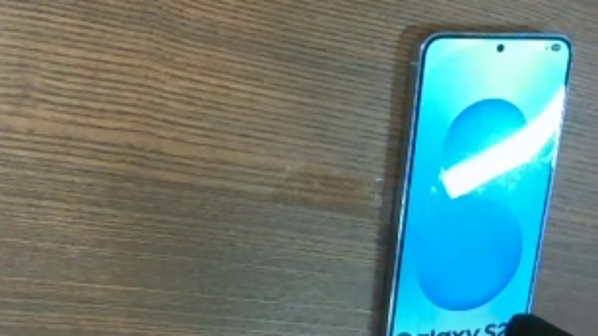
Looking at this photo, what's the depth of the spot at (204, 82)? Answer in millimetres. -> About 229 mm.
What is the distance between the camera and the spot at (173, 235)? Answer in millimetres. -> About 242 mm.
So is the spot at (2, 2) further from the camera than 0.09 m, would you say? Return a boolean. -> True
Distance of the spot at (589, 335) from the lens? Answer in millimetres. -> About 338 mm.
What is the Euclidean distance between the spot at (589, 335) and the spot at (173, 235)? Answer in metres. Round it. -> About 0.22 m.
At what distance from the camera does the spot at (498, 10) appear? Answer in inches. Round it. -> About 10 in.
